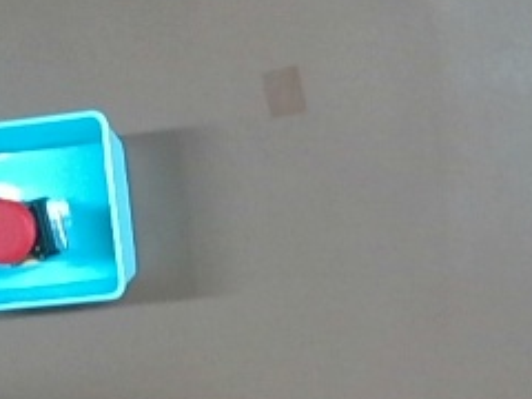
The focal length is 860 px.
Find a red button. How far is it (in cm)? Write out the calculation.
Position in the image: (3, 224)
Edge pixels: (3, 200), (3, 262)
Size in the image = 262 - 200 = 62 px
Real size ~ 3.5 cm
Distance = focal length * real size / size in the image = 860 * 3.5 / 62 = 48.5 cm
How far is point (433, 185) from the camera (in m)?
0.546
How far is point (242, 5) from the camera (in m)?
0.545
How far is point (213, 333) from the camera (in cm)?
56.5
